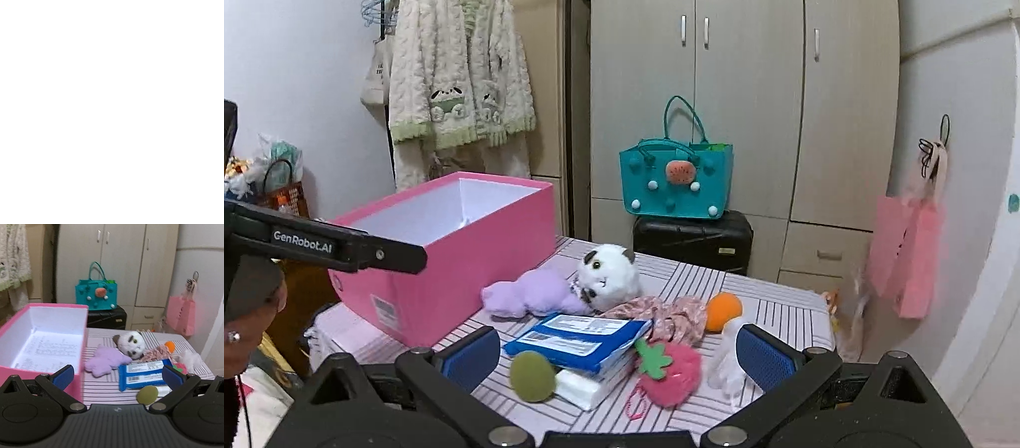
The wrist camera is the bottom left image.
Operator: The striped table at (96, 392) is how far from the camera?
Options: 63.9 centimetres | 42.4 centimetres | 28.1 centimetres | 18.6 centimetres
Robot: 28.1 centimetres
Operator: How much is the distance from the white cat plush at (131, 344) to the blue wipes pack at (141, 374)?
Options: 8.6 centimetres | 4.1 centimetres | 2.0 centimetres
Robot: 8.6 centimetres
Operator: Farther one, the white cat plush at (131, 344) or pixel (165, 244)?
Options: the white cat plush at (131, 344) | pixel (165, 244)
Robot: pixel (165, 244)
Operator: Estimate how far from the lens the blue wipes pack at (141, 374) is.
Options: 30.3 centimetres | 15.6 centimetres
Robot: 30.3 centimetres
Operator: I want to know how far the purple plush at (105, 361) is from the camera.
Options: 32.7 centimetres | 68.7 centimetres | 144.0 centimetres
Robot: 32.7 centimetres
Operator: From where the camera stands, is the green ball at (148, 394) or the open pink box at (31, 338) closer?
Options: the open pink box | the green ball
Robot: the green ball
